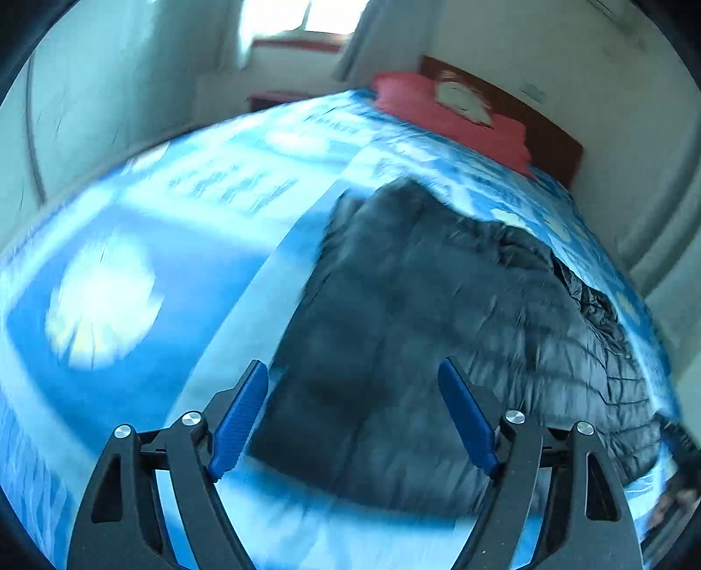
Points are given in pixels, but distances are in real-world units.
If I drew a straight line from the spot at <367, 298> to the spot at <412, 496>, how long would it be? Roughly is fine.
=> Roughly 13 centimeters
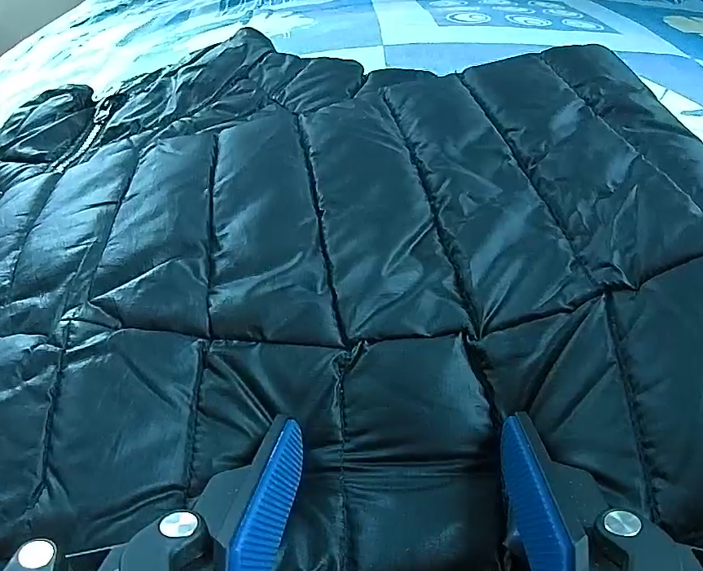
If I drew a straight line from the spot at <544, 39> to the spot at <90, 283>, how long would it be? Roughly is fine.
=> Roughly 33 centimeters
